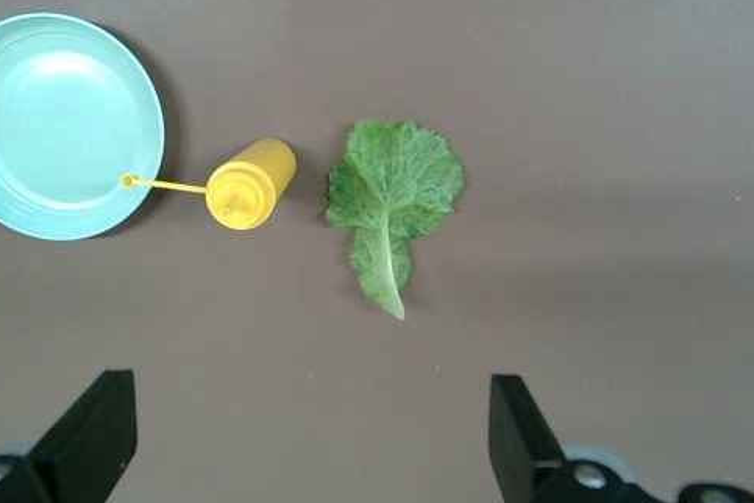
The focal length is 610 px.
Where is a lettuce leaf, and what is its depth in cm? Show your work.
Position in the image: (397, 180)
Edge pixels: (356, 269), (421, 127)
Apparent size = √((421 - 356)² + (269 - 127)²) = 156 px
Actual size ≈ 14.1 cm
Depth = focal length × actual size / apparent size = 610 × 14.1 / 156 = 55.1 cm
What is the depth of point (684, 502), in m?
0.097
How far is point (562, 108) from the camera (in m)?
0.534
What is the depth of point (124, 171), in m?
0.546
